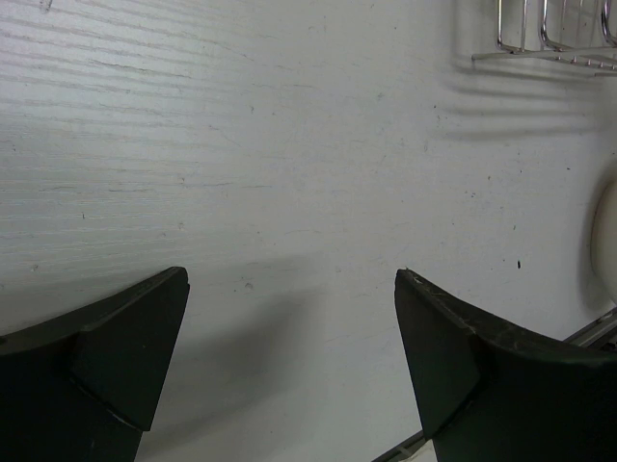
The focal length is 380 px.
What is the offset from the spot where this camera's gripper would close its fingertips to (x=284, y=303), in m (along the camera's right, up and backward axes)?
(-0.002, -0.016, -0.032)

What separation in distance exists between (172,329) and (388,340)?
143 mm

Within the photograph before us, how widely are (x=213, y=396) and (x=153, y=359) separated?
56mm

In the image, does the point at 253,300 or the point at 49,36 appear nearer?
the point at 49,36

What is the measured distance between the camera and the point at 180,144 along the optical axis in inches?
5.60

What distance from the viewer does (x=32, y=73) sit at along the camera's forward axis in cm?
11.3

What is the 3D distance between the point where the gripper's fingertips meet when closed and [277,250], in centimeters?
2.8

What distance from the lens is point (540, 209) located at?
0.34 metres

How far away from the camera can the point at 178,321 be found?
0.471 ft

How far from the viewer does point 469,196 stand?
267 millimetres

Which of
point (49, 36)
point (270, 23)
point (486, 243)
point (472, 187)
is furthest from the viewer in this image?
point (486, 243)

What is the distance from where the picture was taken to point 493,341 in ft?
0.25

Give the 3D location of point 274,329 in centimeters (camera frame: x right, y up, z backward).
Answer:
(-1.3, -4.5, -18.0)

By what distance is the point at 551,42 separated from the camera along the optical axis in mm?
313

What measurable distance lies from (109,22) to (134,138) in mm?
37

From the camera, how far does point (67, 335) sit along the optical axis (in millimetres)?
81

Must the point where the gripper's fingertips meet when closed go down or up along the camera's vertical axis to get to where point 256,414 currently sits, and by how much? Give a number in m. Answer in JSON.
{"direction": "down", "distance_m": 0.070}

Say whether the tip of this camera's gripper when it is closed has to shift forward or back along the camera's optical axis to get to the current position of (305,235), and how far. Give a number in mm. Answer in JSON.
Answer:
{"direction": "forward", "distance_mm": 34}

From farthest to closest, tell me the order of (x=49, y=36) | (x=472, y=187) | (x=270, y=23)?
(x=472, y=187)
(x=270, y=23)
(x=49, y=36)

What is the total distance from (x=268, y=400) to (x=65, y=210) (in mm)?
124

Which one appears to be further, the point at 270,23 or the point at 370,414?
the point at 370,414

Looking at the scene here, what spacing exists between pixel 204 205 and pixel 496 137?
233 millimetres

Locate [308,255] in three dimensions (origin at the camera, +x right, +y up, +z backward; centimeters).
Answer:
(0.3, -1.0, -18.6)

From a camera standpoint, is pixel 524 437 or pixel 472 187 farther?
pixel 472 187

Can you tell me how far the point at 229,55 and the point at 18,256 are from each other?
0.339ft

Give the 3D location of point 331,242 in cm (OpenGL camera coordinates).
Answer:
(1.5, -0.4, -19.4)

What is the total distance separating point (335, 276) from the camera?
0.654 ft
